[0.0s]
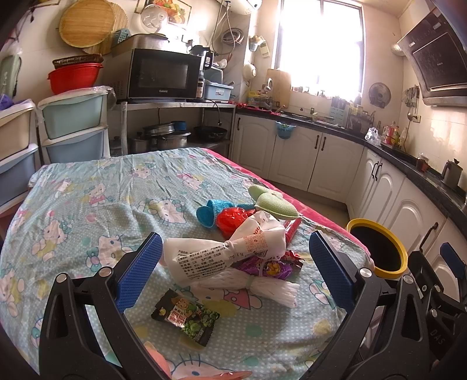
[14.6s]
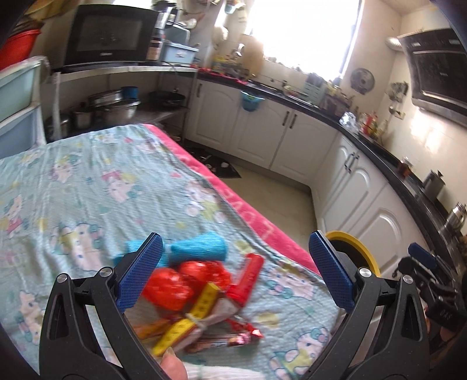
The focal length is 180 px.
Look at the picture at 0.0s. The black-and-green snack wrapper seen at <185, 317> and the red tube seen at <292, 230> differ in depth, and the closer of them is the black-and-green snack wrapper.
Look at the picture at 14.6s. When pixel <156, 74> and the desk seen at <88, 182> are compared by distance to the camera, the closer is the desk seen at <88, 182>.
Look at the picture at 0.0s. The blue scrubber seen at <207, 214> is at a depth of 34.8 centimetres.
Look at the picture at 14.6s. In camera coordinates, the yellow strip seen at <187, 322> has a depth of 15.3 centimetres.
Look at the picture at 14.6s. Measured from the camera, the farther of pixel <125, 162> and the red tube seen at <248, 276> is pixel <125, 162>.
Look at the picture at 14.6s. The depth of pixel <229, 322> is 18.4 centimetres.
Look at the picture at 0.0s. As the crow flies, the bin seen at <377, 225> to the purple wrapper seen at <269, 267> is 54.6 centimetres.
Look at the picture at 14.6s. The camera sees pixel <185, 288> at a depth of 17.3 centimetres.
